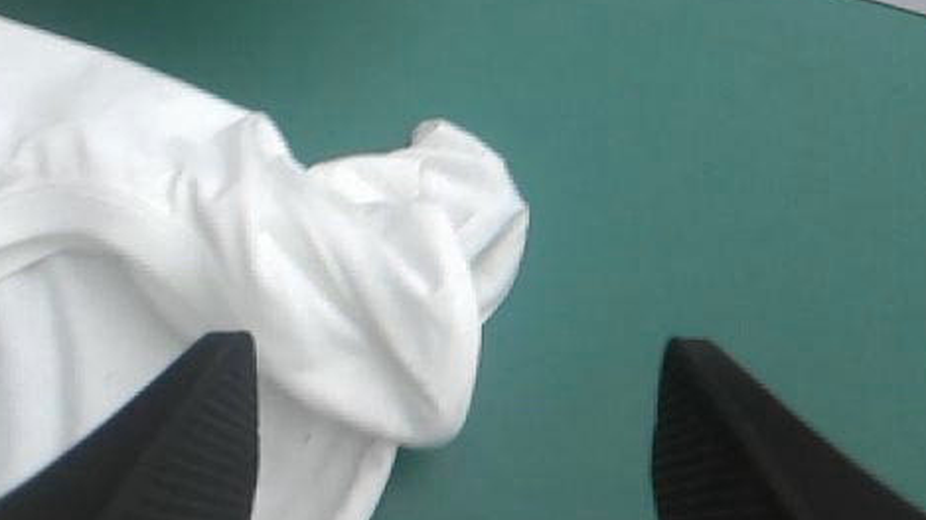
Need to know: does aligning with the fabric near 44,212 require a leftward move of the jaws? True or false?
True.
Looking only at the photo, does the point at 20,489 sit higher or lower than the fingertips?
Lower.
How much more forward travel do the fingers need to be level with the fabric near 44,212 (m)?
0.240 m forward.
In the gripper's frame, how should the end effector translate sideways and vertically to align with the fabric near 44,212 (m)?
0.157 m left, 0.083 m down.
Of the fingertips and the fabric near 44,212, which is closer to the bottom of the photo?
The fingertips.
